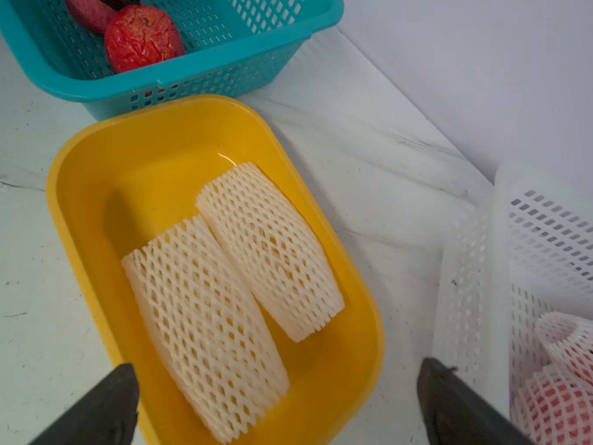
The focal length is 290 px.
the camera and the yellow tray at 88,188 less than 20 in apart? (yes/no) yes
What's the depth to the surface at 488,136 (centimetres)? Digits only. 42
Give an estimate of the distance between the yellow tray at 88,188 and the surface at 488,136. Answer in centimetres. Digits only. 48
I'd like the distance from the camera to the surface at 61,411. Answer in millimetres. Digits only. 191
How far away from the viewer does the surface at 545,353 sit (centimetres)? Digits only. 35
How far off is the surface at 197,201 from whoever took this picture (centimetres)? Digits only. 25
